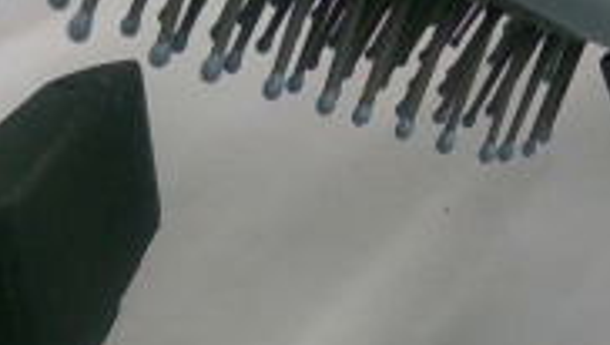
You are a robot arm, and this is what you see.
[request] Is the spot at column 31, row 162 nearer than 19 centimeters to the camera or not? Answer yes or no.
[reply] yes
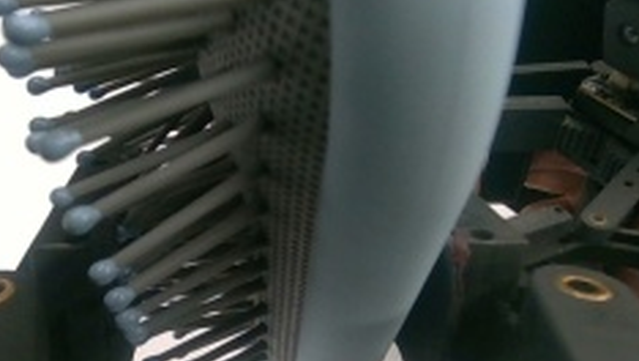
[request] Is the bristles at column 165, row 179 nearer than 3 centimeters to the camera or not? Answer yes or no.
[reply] no
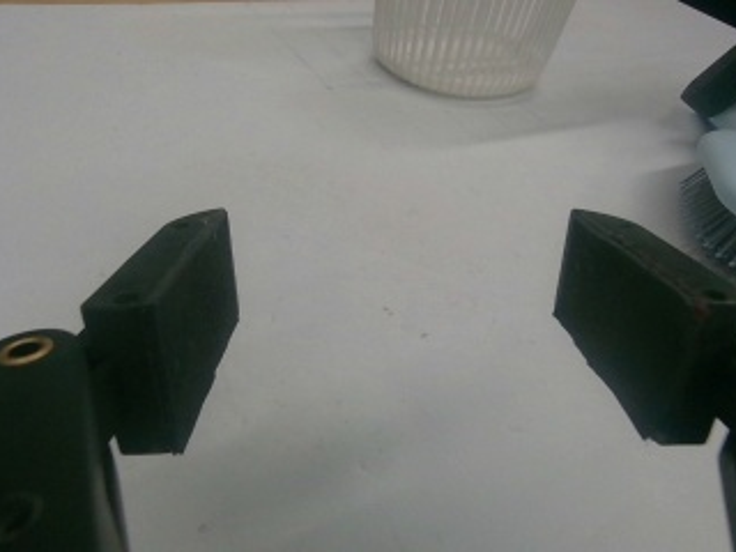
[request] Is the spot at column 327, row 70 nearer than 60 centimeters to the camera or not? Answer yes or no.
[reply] yes
